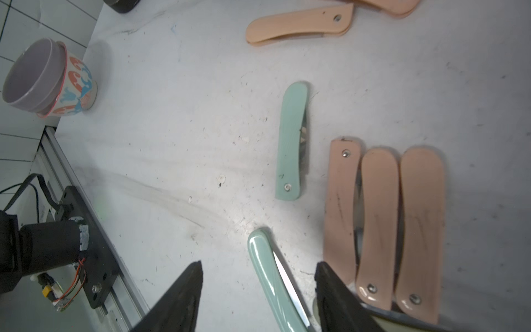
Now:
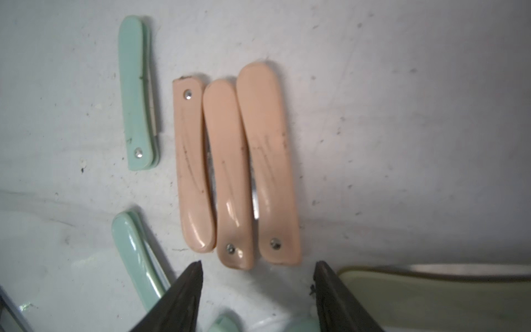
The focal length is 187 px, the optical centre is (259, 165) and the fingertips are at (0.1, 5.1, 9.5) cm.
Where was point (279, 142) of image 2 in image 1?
[439, 220]
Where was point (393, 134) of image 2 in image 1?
out of view
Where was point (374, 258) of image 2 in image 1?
out of view
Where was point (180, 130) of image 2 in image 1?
[335, 180]
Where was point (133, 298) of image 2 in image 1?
[251, 301]
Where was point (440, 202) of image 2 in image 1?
out of view
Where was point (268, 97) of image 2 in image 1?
[436, 178]
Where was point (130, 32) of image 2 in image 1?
[296, 94]
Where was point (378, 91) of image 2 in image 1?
out of view
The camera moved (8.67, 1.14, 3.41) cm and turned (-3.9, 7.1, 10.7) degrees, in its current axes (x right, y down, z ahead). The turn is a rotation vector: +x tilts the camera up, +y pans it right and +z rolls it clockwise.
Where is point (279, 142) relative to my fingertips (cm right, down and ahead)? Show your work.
In image 1: (439, 220)
Lens distortion: small
Without the rotation = (439, 220) rotated by (3.9, -7.1, -10.7) degrees = (402, 173)
Shift in x = 402 − 279 = 123 px
Pixels from centre = 402 − 259 = 143 px
Depth = (focal length × move right − pixels from centre × move ahead) ÷ shift = (187 × 8.67 − 143 × 3.41) ÷ 123 = (1621.29 − 487.63) ÷ 123 = 1133.66 ÷ 123 = 9.2 cm
Right of the camera = (x − centre x) × depth ÷ focal length = (279 − 259) × 9.2 ÷ 187 = 1.0 cm
Down from the camera = (y − centre y) × depth ÷ focal length = (142 − 165) × 9.2 ÷ 187 = -1.1 cm
From the fingertips = (right, down, depth) − fingertips = (1.0, -1.1, 9.2) − (0.1, 5.1, 9.5) = (0.9, -6.2, -0.3) cm
Between the fingers? no
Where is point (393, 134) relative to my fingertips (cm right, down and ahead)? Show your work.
In image 1: out of view, so can't triangulate
Depth by eye ≈ 8.5 cm
Right of the camera ≈ 6.2 cm
Down from the camera ≈ -1.3 cm
From the fingertips = (right, down, depth) − fingertips = (6.2, -1.3, 8.5) − (0.1, 5.1, 9.5) = (6.1, -6.4, -1.0) cm
Between the fingers? no
